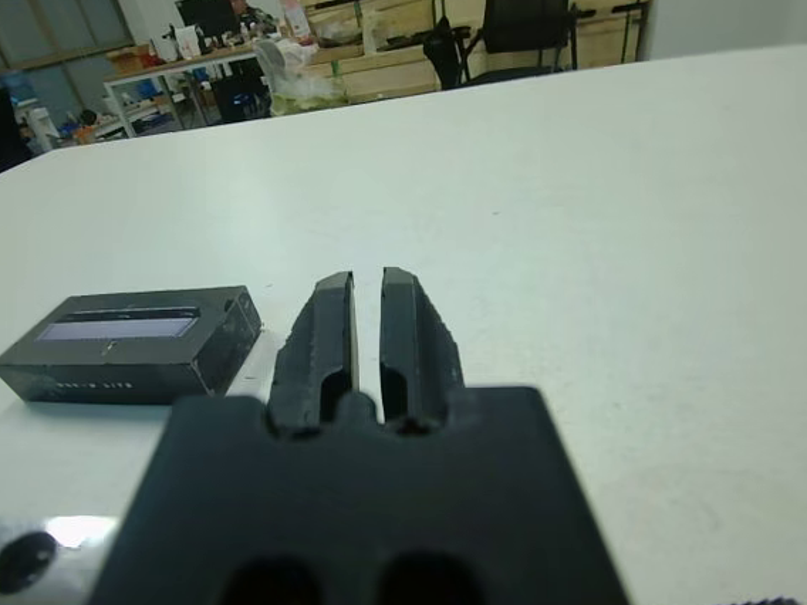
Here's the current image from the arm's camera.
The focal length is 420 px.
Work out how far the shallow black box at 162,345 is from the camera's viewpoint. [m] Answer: approximately 0.185 m
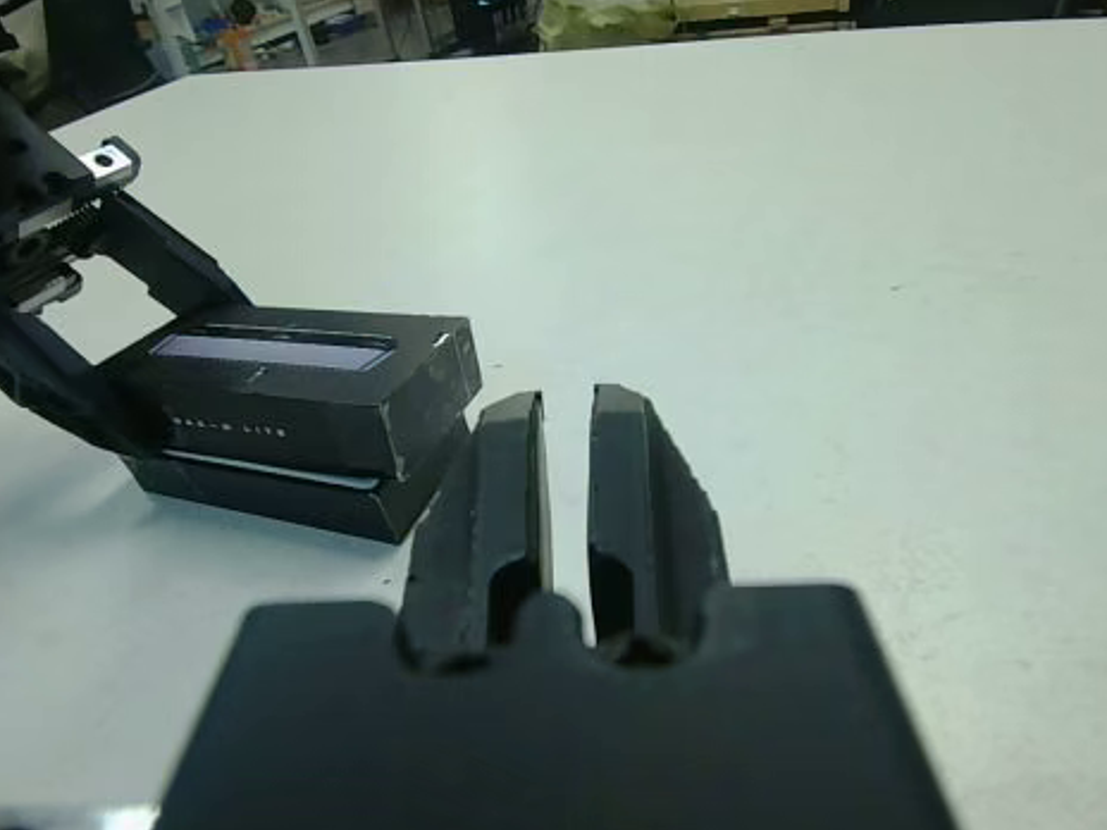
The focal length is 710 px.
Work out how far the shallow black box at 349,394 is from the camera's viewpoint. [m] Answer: approximately 0.194 m
